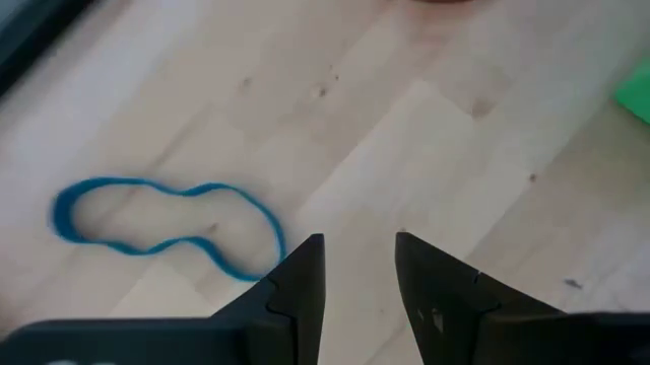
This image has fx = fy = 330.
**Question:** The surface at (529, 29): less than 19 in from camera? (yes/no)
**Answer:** yes

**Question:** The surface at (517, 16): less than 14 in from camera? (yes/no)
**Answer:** yes

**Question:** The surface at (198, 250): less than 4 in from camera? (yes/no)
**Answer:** no

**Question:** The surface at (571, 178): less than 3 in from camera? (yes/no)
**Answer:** no

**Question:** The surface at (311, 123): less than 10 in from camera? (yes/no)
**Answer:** yes

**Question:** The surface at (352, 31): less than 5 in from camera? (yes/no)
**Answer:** no

